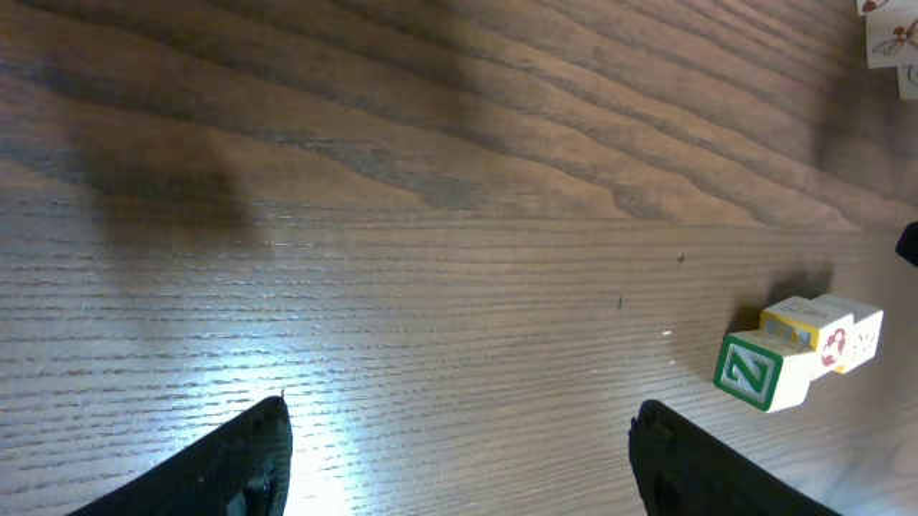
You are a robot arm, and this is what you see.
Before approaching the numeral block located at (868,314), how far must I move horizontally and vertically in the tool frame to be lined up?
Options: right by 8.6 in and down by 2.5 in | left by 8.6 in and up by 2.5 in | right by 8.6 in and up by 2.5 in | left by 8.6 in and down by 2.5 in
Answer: right by 8.6 in and down by 2.5 in
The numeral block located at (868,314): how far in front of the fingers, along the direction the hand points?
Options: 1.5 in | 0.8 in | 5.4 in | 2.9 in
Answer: 5.4 in
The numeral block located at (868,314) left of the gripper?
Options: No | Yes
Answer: No
